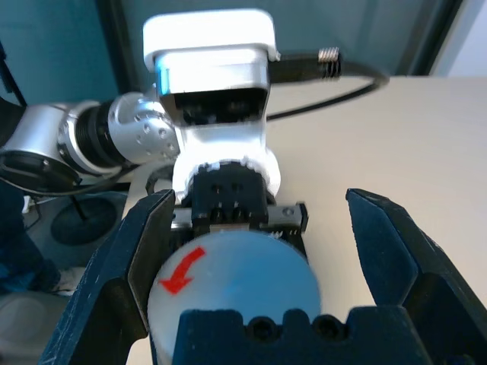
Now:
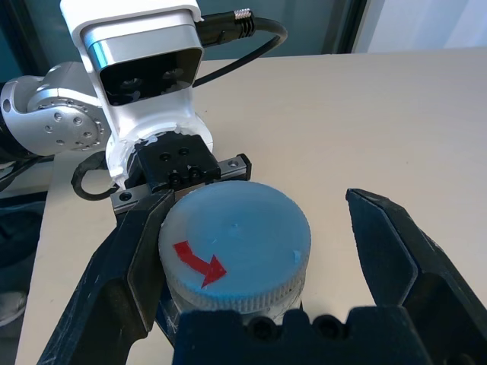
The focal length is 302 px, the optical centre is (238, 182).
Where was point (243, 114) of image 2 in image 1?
[308, 137]
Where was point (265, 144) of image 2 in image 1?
[327, 169]
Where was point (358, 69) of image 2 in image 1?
[434, 98]
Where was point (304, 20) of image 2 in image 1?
[380, 40]
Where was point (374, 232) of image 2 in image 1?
on the gripper
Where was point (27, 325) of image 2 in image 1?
hidden
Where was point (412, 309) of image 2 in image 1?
on the gripper
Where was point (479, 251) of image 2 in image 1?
out of view
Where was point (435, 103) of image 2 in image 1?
out of view
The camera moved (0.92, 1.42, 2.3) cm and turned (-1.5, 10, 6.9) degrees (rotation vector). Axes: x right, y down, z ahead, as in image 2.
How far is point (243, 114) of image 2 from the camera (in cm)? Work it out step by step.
Match in image 1: (308, 137)
Lens distortion: small
Corrected for the turn = (308, 137) rotated by (1.5, -10, -6.9) degrees = (248, 125)
Disparity in y = 125 − 114 = 11 px
Pixels from centre = 125 − 182 = -57 px
Depth = (focal length × move down − pixels from centre × move ahead) / disparity = (302 × 1.42 − (-57) × 2.3) / 11 = (428.84 − (-131.1)) / 11 = 559.94 / 11 = 50.9 cm
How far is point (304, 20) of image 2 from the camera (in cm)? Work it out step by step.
Match in image 1: (380, 40)
Lens distortion: small
Corrected for the turn = (380, 40) rotated by (1.5, -10, -6.9) degrees = (304, 27)
Disparity in y = 27 − 20 = 7 px, too small to triangulate
Depth ≈ 119.5 cm
